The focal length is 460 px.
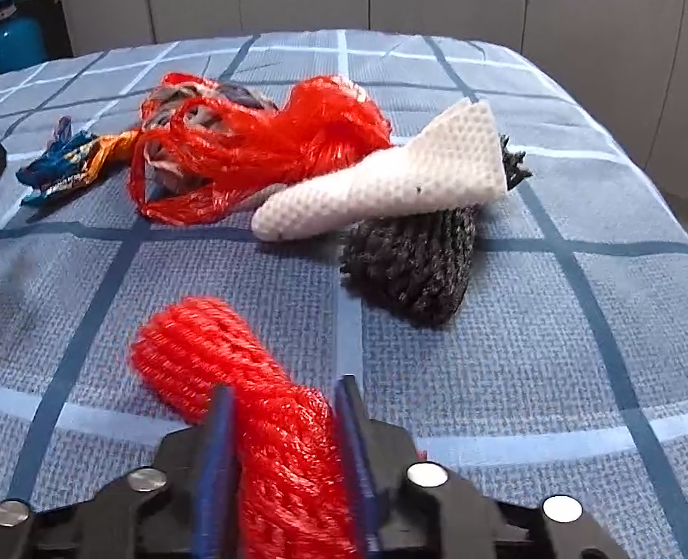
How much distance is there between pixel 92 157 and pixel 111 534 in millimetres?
241

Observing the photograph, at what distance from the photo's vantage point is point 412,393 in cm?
14.9

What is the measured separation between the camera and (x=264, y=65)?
15.59 inches

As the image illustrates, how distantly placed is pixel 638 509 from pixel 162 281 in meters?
0.201

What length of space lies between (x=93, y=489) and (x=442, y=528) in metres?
0.107

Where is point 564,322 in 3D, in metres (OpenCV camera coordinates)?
(0.090, 0.017, 0.171)

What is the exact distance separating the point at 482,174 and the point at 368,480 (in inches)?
4.46

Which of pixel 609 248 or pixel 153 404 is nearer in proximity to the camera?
pixel 153 404

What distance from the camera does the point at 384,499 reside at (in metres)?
0.076

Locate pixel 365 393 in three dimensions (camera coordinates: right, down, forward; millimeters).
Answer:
(7, 38, 148)

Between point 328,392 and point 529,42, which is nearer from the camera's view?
point 328,392

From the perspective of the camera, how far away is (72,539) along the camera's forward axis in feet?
0.192

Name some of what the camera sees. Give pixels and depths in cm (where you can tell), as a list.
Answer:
- checked tablecloth (543, 386): 14.9 cm
- red foam net sleeve (277, 460)

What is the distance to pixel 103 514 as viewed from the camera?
0.061m

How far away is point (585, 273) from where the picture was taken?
0.194m

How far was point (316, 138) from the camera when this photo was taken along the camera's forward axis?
0.720ft

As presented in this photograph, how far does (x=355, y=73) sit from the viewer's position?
38.3cm

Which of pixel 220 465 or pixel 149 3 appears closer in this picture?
pixel 220 465
